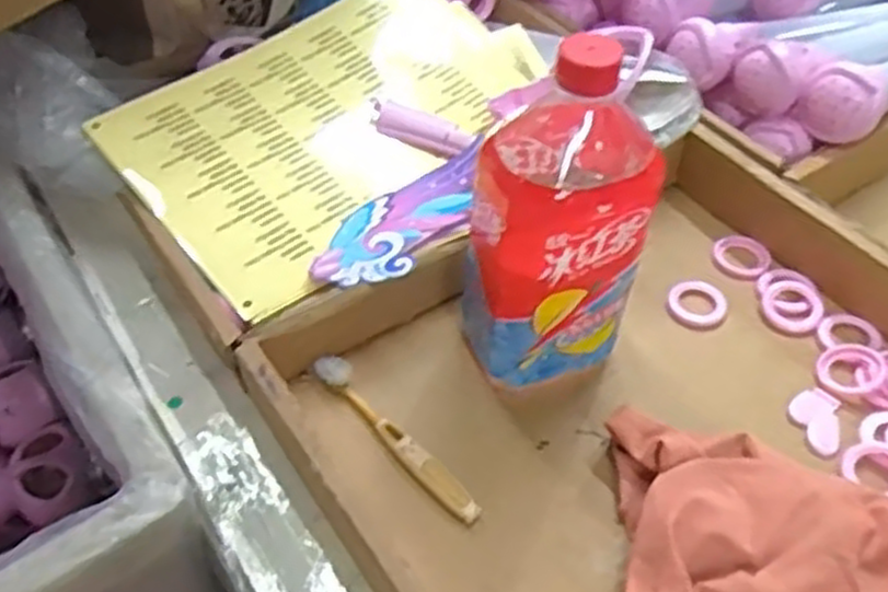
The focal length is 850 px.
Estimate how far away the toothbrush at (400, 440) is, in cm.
50.7
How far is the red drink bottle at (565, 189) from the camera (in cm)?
47.8
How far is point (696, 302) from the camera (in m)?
0.566
